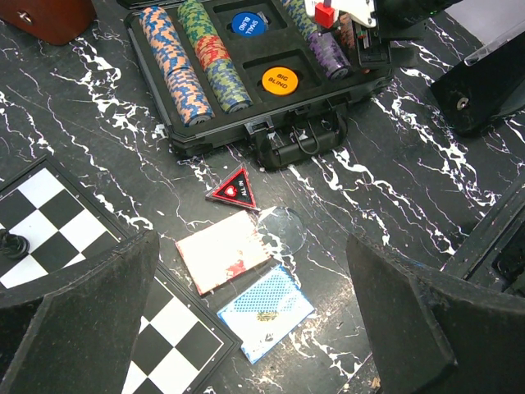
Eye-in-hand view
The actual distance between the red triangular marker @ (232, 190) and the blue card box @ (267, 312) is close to 6 inches.
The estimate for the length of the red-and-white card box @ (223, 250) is 4 inches.
